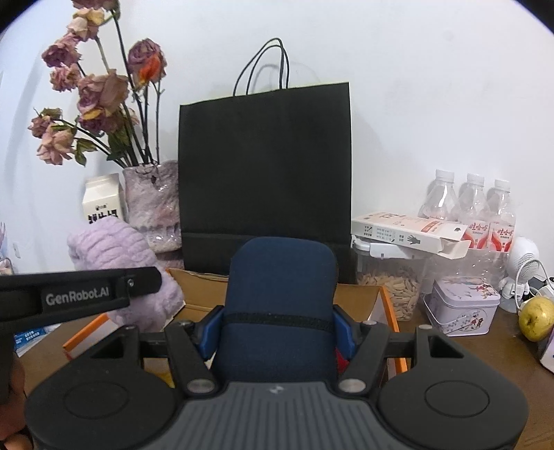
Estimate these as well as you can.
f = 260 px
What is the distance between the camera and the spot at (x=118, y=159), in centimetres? 36.0 centimetres
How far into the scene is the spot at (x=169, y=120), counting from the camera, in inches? 16.9 inches
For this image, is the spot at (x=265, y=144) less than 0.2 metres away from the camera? No
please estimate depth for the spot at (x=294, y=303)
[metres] 0.124 metres
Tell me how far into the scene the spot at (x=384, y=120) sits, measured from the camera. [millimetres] 348 millimetres
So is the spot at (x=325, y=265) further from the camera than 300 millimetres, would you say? No
